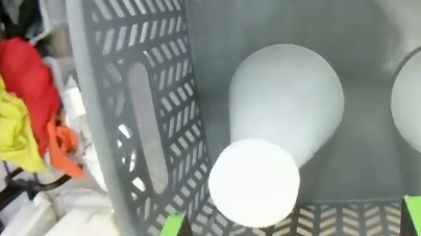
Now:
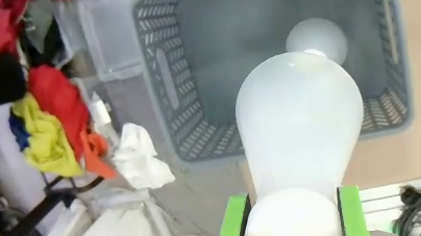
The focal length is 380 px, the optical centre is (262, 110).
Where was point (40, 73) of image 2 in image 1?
[10, 47]
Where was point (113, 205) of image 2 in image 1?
[79, 206]
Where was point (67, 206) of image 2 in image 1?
[30, 198]
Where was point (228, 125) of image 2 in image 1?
hidden
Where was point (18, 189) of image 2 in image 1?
out of view
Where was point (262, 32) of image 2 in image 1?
[342, 52]
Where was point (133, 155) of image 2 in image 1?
hidden
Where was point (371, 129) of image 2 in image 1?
out of view
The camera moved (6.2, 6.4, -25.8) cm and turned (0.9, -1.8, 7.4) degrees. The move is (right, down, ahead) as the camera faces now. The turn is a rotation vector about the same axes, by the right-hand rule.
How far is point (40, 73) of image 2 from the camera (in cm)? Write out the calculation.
Same point in image 1: (10, 47)
Lens distortion: too large to triangulate
Depth by eye ~ 143.2 cm
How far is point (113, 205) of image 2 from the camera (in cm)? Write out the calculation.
Same point in image 1: (79, 206)
Lens distortion: too large to triangulate
Depth by eye ~ 180.8 cm
